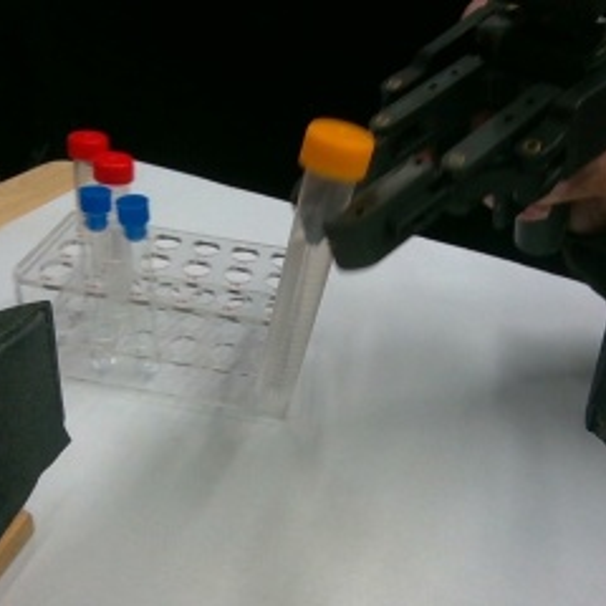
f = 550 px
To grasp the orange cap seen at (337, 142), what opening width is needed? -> 2.0 centimetres
